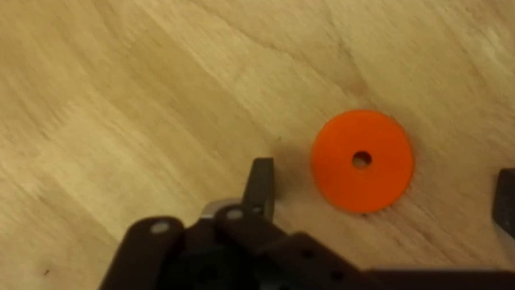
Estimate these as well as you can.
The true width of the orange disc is 4 centimeters.
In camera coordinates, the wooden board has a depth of 16 centimeters.
